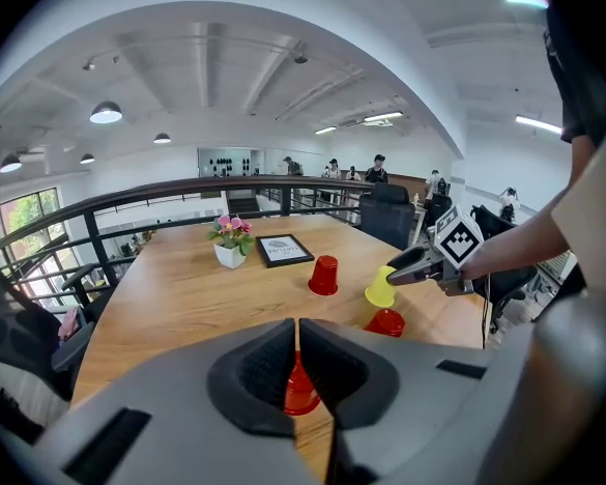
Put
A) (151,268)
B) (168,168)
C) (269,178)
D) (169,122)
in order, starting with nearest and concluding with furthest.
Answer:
(151,268), (269,178), (169,122), (168,168)

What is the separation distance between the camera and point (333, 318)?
0.294m

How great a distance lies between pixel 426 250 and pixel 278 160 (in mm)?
6332

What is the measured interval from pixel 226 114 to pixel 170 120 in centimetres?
180.1

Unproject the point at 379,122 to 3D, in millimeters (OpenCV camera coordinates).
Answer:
(2317, -3547, 3751)

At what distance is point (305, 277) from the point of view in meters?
0.412

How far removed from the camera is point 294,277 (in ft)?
1.339

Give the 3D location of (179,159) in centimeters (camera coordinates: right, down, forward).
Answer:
(-415.7, -288.1, 405.4)

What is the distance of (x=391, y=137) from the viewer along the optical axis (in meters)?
3.933

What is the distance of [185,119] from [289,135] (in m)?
3.690

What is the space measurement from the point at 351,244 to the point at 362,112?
5.159m

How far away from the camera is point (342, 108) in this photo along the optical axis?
3.847 meters

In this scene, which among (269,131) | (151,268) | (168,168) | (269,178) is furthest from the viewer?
(269,131)

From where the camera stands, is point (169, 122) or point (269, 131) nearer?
point (169, 122)

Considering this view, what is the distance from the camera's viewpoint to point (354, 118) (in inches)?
161.62

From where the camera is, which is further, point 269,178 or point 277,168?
point 277,168

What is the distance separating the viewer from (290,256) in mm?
489

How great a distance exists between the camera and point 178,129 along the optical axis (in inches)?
134.50

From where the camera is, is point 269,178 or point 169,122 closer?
point 269,178

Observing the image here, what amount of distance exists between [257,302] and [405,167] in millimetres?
5200

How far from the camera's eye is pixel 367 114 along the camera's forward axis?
3732mm

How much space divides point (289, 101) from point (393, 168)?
3732 millimetres

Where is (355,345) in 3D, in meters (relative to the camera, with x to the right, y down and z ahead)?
(0.028, 0.053, 0.070)
